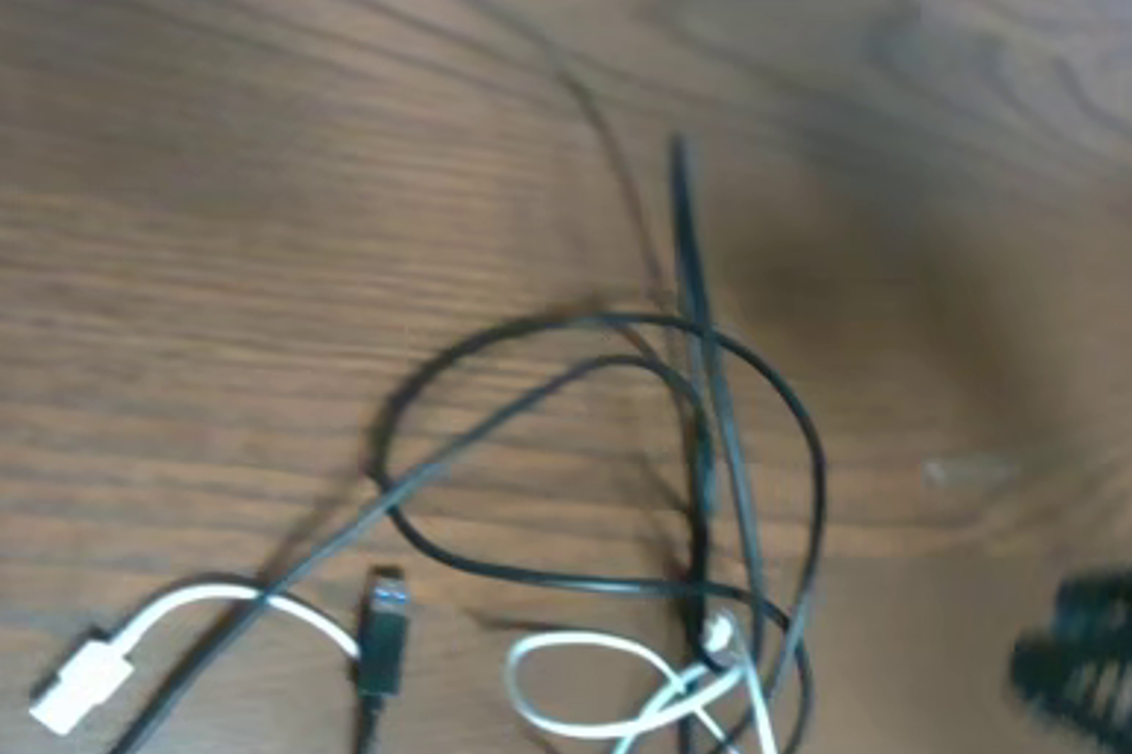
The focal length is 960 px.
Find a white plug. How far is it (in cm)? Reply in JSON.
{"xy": [98, 670], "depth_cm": 28.2}
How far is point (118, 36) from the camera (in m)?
0.30
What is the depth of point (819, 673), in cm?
43.5
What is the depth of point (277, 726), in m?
0.31
